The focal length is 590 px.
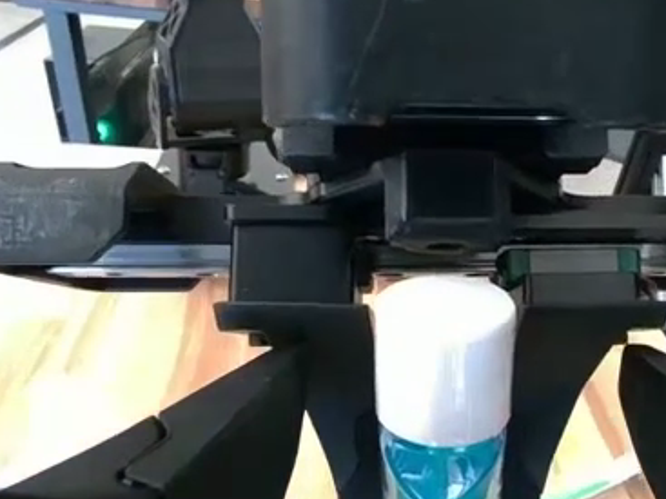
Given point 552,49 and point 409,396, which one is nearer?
point 552,49

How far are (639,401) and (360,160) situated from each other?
6.1 centimetres

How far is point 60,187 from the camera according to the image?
0.12 metres

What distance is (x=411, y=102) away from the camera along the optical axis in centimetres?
6.9

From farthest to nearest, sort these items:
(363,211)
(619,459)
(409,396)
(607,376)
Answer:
1. (607,376)
2. (619,459)
3. (363,211)
4. (409,396)

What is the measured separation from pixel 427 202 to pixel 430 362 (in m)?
0.03

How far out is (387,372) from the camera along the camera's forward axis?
0.298ft

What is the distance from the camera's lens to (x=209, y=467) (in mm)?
69

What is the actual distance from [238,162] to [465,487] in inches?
14.17

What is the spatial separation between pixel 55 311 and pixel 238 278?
0.37 metres

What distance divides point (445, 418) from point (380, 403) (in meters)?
0.01

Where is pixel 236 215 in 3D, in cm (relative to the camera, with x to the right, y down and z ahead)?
(-1.8, -0.6, 11.5)

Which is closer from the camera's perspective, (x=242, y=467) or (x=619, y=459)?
(x=242, y=467)

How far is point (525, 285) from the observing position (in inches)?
4.27

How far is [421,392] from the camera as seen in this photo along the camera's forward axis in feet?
0.28

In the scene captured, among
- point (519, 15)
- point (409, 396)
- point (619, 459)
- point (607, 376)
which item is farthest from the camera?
point (607, 376)

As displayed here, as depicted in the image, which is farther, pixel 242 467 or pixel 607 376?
pixel 607 376

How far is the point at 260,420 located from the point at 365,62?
1.98 inches

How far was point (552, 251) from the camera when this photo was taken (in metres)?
0.11

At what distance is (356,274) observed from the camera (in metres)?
0.11

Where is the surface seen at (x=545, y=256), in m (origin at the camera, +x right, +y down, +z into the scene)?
(0.041, 0.001, 0.109)

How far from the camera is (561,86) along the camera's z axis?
0.06m

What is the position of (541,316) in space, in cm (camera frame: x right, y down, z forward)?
(3.9, 1.3, 10.7)
